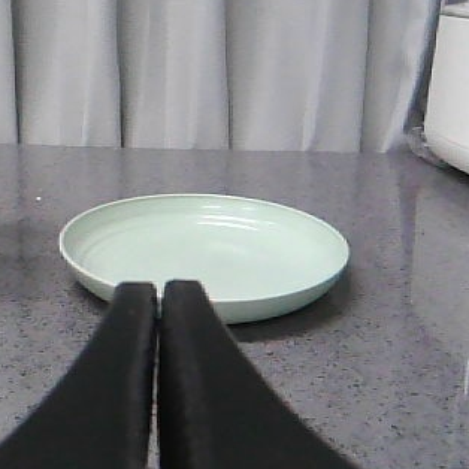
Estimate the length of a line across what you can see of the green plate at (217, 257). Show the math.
Actual size ≈ 19.2 cm
Opposite edges: (58, 235), (341, 275)
Size in pixels = √((341 − 58)² + (275 − 235)²) = 286 px
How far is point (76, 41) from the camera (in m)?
0.861
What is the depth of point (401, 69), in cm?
85.9
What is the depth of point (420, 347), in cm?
43.1
